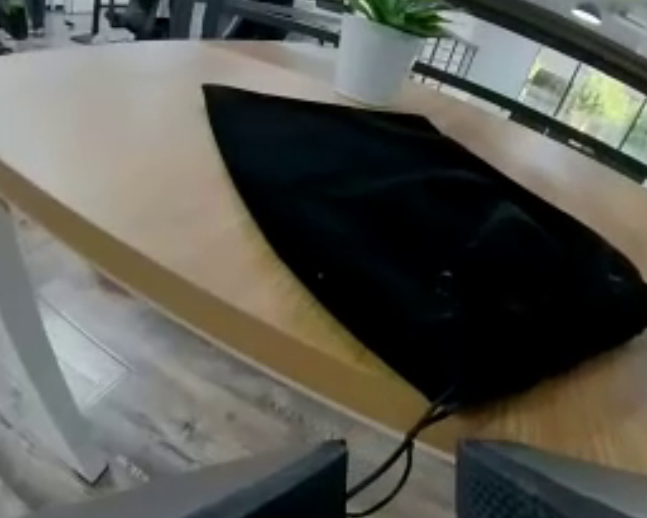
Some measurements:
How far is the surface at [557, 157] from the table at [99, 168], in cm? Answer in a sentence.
The distance of the surface at [557, 157] from the table at [99, 168] is about 62.1 centimetres.
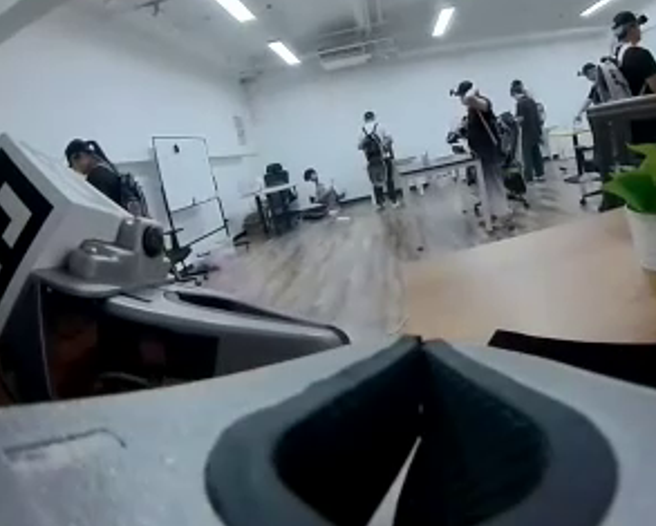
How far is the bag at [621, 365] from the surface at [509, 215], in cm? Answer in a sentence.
The distance of the bag at [621, 365] from the surface at [509, 215] is about 314.8 centimetres.
